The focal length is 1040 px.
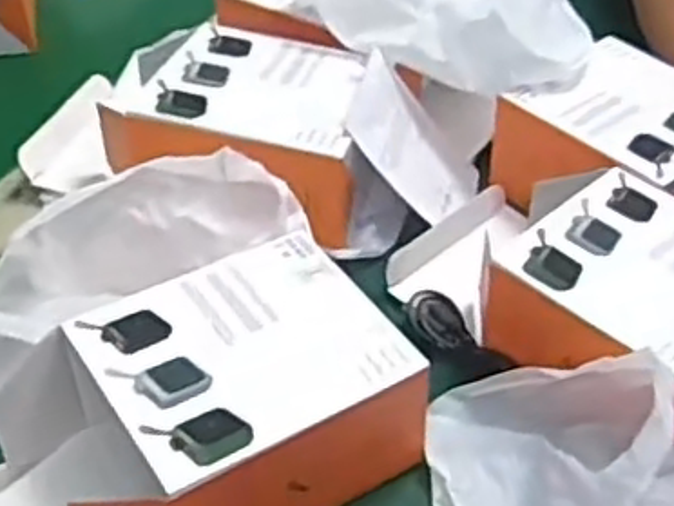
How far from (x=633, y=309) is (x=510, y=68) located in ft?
0.58

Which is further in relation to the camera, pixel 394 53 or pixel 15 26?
pixel 15 26

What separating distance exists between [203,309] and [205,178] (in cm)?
7.1

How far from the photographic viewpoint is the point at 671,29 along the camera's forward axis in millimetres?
635

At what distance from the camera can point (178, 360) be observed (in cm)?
40.5

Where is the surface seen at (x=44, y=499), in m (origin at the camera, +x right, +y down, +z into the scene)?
(-0.117, 0.100, 0.436)

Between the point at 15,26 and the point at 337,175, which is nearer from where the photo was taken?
the point at 337,175

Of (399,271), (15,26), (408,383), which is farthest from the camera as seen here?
(15,26)

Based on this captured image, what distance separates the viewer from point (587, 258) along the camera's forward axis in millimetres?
450

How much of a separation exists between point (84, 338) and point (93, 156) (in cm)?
18.9

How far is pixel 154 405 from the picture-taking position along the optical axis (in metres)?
0.39

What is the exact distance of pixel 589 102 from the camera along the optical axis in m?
0.54

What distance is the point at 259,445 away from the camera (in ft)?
1.24

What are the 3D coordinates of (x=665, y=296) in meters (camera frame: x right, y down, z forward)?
(0.139, 0.018, 0.429)

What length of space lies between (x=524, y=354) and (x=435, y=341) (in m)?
0.05

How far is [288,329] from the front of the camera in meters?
0.42

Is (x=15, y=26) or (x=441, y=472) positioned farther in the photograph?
(x=15, y=26)

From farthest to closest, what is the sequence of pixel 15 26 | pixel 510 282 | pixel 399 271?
1. pixel 15 26
2. pixel 399 271
3. pixel 510 282

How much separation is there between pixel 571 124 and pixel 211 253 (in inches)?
7.73

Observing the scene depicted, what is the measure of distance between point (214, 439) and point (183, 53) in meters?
0.25

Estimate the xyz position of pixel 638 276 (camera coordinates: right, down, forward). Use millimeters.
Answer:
(130, 10, 440)

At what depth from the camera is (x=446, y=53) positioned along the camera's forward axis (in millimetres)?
553

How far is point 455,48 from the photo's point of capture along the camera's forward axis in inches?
21.71
